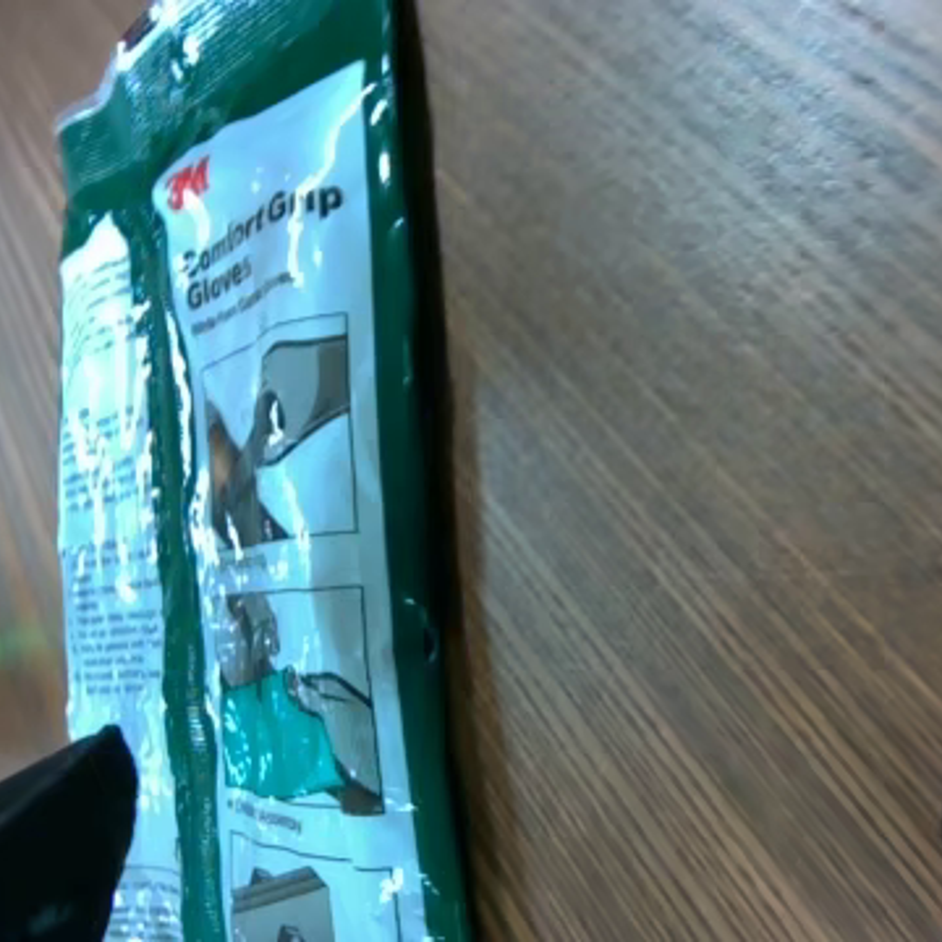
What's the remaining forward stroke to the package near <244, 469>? ~7.8 centimeters
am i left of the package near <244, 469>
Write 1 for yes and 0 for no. 0
